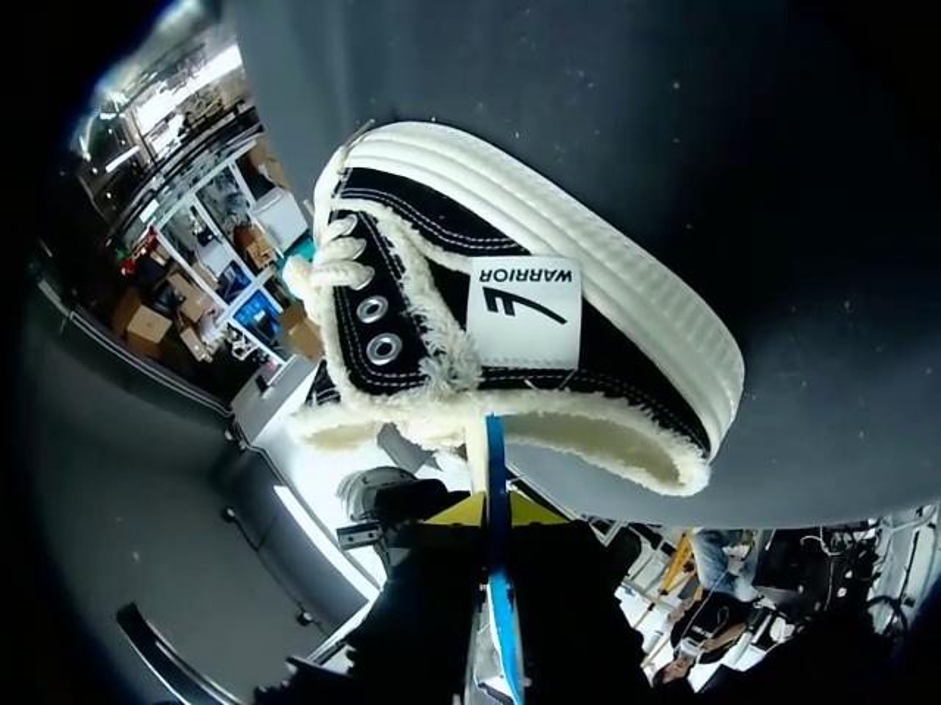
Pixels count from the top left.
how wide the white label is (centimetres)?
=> 3.2 centimeters
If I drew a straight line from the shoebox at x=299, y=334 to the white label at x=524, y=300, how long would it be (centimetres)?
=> 202.8 centimeters
